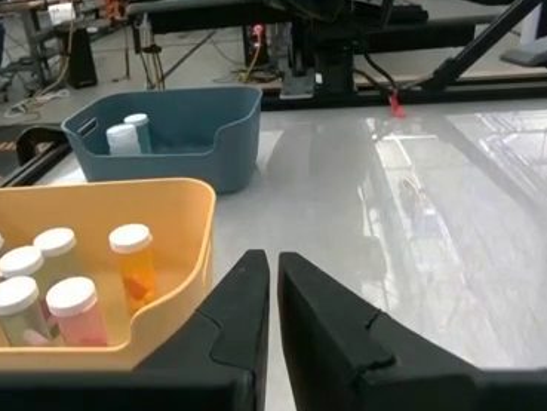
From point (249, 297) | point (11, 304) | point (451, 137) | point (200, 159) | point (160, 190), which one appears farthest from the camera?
point (451, 137)

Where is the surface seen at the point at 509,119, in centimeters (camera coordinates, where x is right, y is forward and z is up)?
(32.1, 68.3, 11.9)

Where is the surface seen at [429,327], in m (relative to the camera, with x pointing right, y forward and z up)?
(0.116, 0.378, -0.092)

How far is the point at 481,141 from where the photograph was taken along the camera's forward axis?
63.4cm

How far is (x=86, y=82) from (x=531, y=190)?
347.2 centimetres

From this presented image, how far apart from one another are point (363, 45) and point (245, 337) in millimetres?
742

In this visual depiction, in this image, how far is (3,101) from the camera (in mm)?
3253

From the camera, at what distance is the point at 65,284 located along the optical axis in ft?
0.963

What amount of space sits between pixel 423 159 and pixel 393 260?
0.203 m

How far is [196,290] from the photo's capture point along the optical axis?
27.2cm

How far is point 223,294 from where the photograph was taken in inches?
3.23

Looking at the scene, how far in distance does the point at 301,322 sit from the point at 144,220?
341mm

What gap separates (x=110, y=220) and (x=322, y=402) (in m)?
0.360

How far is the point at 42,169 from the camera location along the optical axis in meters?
0.650

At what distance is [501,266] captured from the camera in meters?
0.437

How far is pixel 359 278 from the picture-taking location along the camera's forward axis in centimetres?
43.2

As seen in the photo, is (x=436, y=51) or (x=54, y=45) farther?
(x=54, y=45)

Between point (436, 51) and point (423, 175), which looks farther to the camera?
point (436, 51)

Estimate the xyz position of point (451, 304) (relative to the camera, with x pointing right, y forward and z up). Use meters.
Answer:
(0.141, 0.401, -0.079)

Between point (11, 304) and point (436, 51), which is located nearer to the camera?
point (11, 304)

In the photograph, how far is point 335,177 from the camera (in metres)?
0.583

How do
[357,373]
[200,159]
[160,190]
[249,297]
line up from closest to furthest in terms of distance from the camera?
[357,373], [249,297], [160,190], [200,159]

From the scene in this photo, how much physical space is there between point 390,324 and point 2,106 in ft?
12.276
